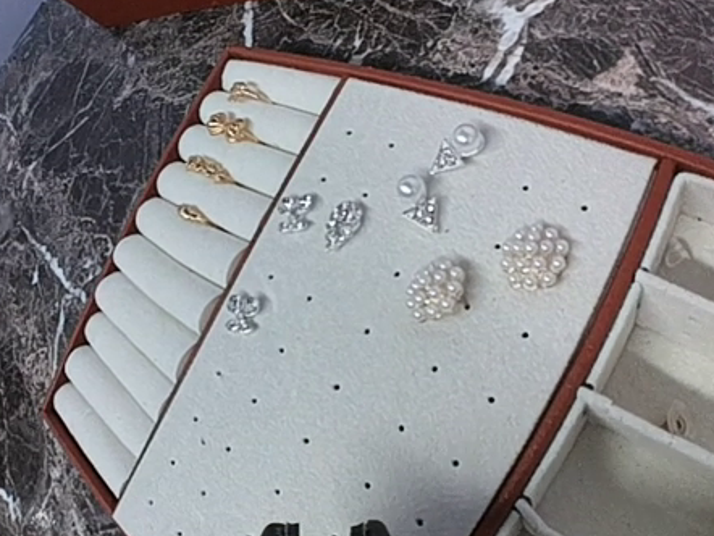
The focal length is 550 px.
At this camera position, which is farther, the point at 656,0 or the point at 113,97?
the point at 113,97

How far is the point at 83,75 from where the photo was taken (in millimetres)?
304

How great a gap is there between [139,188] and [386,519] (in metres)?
0.18

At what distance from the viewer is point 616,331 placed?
98 mm

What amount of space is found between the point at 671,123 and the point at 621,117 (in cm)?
1.4

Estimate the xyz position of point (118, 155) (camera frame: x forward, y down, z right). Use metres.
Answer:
(0.245, -0.054, -0.114)

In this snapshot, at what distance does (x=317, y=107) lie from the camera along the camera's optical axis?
6.20 inches

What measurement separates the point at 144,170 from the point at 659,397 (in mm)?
214

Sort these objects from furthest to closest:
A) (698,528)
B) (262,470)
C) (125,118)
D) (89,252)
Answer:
(125,118) > (89,252) > (262,470) > (698,528)

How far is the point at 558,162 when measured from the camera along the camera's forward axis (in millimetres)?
113

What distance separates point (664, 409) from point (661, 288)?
0.03 meters

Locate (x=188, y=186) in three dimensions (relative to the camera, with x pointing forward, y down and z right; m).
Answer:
(0.173, -0.027, -0.055)

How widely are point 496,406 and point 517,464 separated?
0.01m

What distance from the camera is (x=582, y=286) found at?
10.3 centimetres

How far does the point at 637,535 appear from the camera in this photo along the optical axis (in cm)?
9.7

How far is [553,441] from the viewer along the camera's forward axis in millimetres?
98

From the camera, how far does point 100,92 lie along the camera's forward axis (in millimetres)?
279

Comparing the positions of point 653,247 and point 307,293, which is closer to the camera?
point 653,247

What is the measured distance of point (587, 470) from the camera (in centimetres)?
10.8

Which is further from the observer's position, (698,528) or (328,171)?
(328,171)

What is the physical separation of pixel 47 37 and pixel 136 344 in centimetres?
34.9

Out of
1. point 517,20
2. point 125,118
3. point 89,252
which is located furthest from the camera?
point 125,118

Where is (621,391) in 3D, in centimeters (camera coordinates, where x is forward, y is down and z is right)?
(11.0, 2.7, 5.8)
